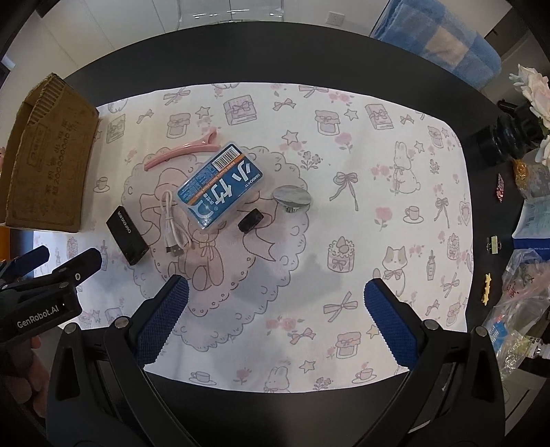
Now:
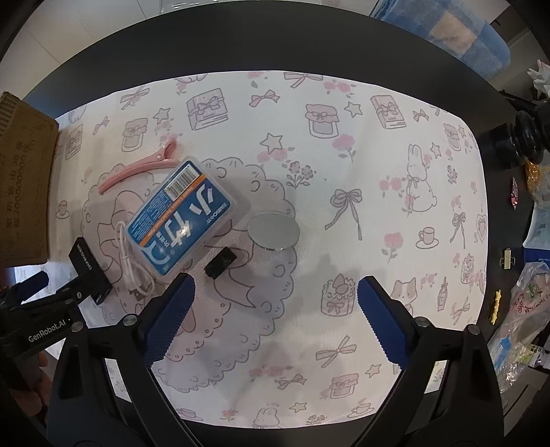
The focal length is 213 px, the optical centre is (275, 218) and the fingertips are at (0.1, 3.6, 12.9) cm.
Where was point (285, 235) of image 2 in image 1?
[303, 199]
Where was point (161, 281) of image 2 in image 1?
[197, 240]
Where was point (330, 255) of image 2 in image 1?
[334, 221]
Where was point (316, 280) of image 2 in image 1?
[323, 239]
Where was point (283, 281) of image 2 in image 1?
[298, 239]
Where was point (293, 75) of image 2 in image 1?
[306, 88]
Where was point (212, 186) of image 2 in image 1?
[250, 162]
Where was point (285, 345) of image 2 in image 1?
[298, 297]
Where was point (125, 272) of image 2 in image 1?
[166, 232]
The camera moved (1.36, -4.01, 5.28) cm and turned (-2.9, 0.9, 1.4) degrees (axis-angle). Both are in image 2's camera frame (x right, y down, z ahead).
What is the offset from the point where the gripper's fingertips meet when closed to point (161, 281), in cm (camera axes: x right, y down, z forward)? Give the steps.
Match in image 1: (197, 240)
Lens distortion: too large to triangulate
Depth by eye ≈ 15.9 cm
Right of the camera ≈ -9.8 cm
Down from the camera ≈ 5.5 cm
Offset = (right, down, depth) − fingertips = (-9.8, 5.5, 15.9) − (0.1, 3.6, 12.9) = (-9.9, 1.9, 3.0) cm
Would the fingertips close on that exact spot? no
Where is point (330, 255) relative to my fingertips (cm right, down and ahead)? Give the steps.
Match in image 1: (334, 221)
Lens distortion: small
Corrected for the turn = (334, 221) rotated by (2.9, -0.9, -1.4) degrees = (330, 209)
Disparity in y = 209 − 255 = -46 px
Pixels from centre = 209 − 218 = -9 px
Depth = (focal length × move down − pixels from centre × move ahead) / disparity = (213 × (-4.01) − (-9) × 5.28) / (-46) = (-854.13 − (-47.52)) / (-46) = -806.61 / (-46) = 17.5 cm
Right of the camera ≈ 4.7 cm
Down from the camera ≈ 3.2 cm
Offset = (right, down, depth) − fingertips = (4.7, 3.2, 17.5) − (0.1, 3.6, 12.9) = (4.6, -0.4, 4.6) cm
Would the fingertips close on that exact spot? no
